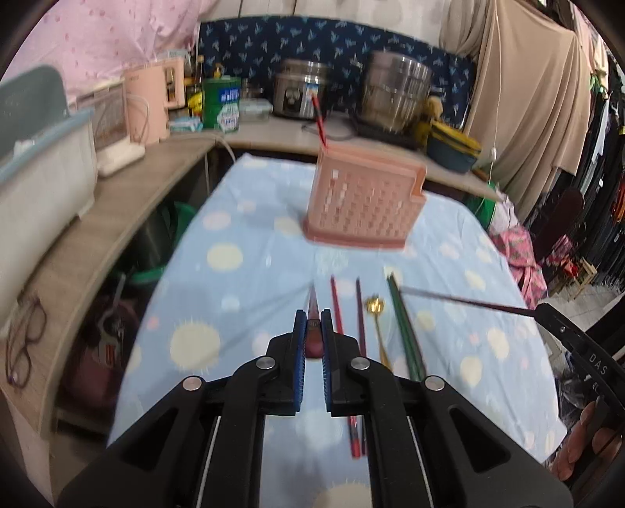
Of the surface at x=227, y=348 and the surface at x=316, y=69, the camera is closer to the surface at x=227, y=348.
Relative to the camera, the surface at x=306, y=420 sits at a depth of 19.8 centimetres.
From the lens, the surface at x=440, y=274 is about 38.1 centimetres away.
